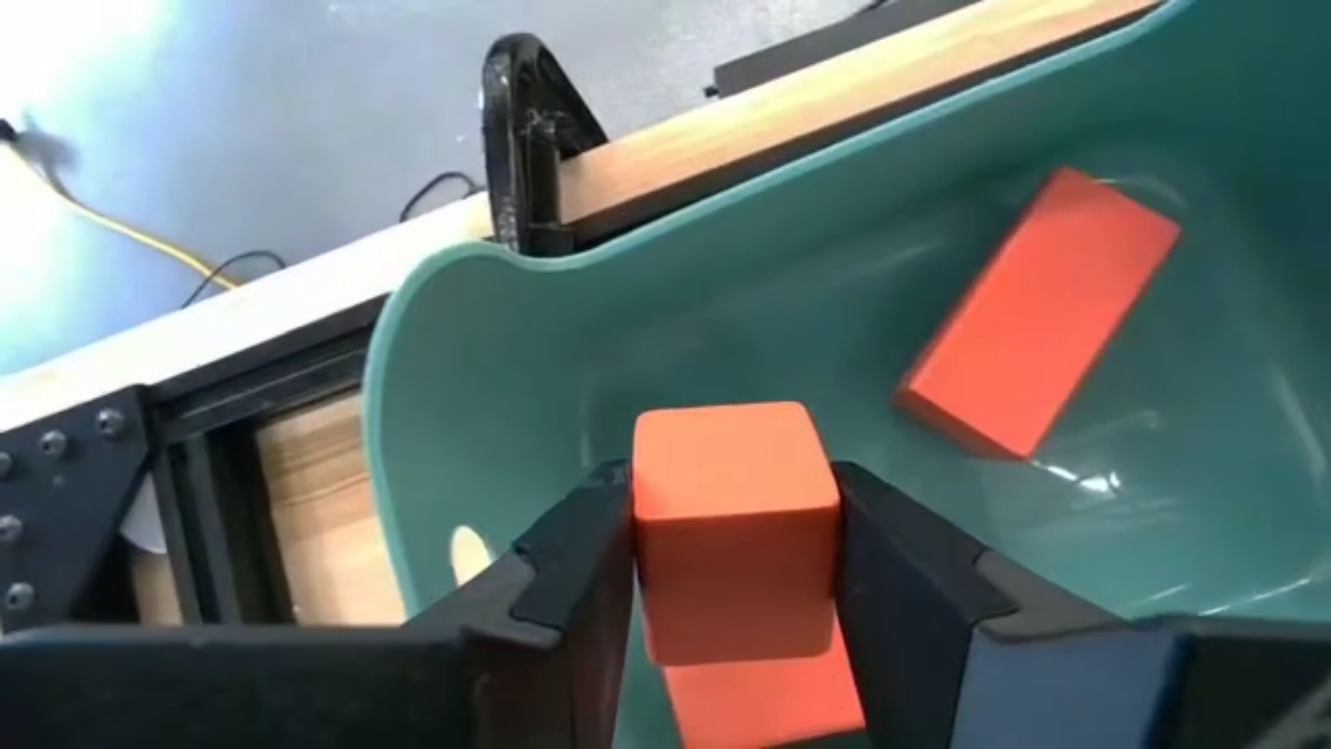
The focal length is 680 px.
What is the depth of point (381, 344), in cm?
11.7
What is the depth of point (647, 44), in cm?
109.3
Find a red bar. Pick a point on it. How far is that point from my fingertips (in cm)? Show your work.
Where the fingertips would meet: at (732, 498), depth ≈ 11.0 cm
Red bar: at (1040, 313), depth ≈ 14.3 cm
Forward = object depth − fingertip depth = 14.3 − 11.0 = 3.3 cm
Right of the fingertips ≈ 6.9 cm
Down from the fingertips ≈ -3.3 cm
Distance = √(forward² + right² + down²) = √(3.3² + 6.9² + (-3.3)²) = 8.3 cm
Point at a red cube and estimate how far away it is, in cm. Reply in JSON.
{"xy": [733, 496], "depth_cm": 9.1}
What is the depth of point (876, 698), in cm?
8.0
